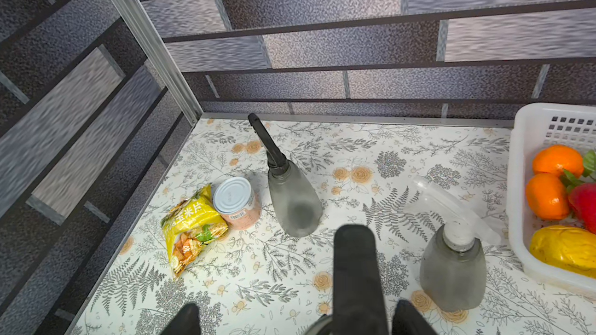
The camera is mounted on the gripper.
- What side-to-side motion aligns the claw with the black spray nozzle? Give it in centimetres.
- left 2.5 cm
- How far must the end effector move forward until its tips are level with the black spray nozzle? Give it in centimetres.
- 33.2 cm
